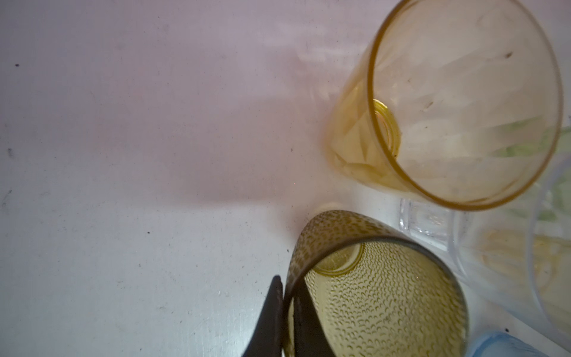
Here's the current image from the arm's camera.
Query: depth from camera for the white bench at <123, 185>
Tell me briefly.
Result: The estimated depth of the white bench at <123, 185> from the camera is 14.3 cm.
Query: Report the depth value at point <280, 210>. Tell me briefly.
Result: The camera sees point <280, 210> at a depth of 15.6 cm.
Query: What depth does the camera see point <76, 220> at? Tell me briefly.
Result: Seen from the camera, point <76, 220> lies at a depth of 13.9 cm.
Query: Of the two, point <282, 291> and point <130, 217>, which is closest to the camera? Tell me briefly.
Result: Of point <282, 291> and point <130, 217>, the camera is closer to point <282, 291>.
